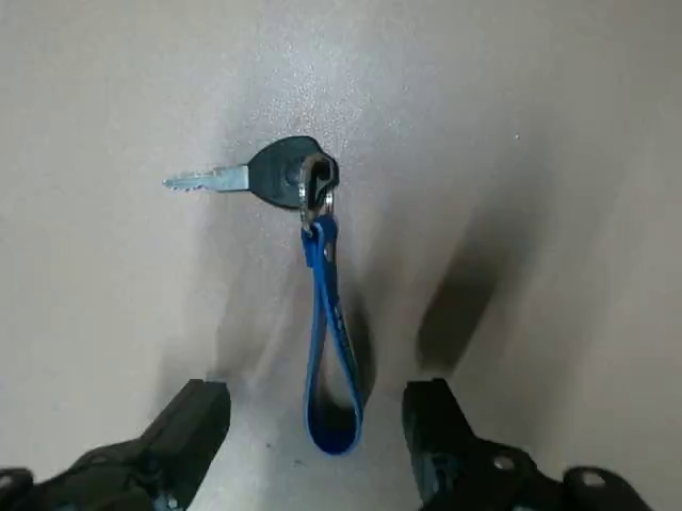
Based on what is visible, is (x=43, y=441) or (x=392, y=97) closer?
(x=392, y=97)

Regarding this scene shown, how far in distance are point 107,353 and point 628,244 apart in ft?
0.71

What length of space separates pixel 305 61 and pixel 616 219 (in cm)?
13.4

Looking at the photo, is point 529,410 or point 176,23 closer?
point 176,23

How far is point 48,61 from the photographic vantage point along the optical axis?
15.1 centimetres

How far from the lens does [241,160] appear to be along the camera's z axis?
0.515ft

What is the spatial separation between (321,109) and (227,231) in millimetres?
59

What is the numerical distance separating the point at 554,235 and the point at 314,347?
0.342 ft

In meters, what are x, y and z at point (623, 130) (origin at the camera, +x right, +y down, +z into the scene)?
(0.106, -0.049, 0.154)

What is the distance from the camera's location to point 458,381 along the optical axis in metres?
0.17

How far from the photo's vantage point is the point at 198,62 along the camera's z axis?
15.1 centimetres

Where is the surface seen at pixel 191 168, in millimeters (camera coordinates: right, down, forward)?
(-59, -35, 157)

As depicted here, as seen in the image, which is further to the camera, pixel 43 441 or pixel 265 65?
pixel 43 441

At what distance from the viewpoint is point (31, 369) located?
0.562 ft

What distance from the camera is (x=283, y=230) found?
0.529 feet

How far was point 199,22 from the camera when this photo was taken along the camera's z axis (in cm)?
14.9

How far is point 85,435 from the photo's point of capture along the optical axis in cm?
17.6

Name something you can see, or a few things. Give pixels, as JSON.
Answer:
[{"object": "metal ring", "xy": [309, 191]}]
